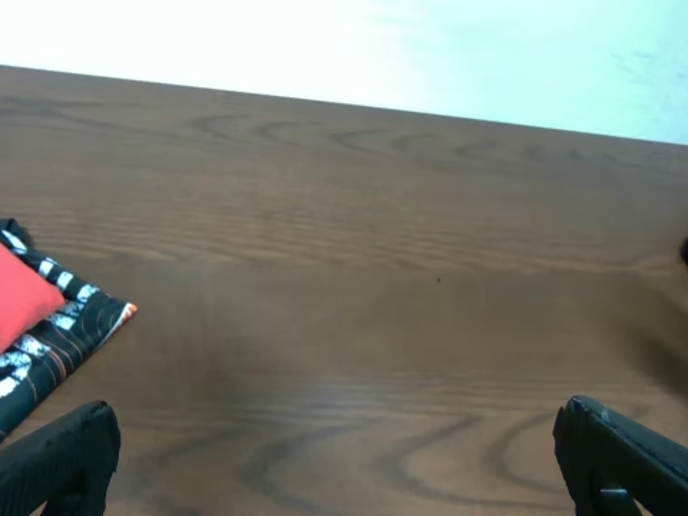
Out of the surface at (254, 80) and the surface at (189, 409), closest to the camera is the surface at (189, 409).
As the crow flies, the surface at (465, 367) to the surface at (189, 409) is 26.1 cm.
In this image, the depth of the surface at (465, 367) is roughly 46.3 cm.
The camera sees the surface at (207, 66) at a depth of 67.1 cm.
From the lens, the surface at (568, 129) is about 84.3 cm away.
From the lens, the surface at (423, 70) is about 72.2 cm away.
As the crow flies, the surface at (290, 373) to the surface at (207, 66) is 48.1 cm.
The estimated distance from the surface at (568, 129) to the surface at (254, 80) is 56.2 cm.
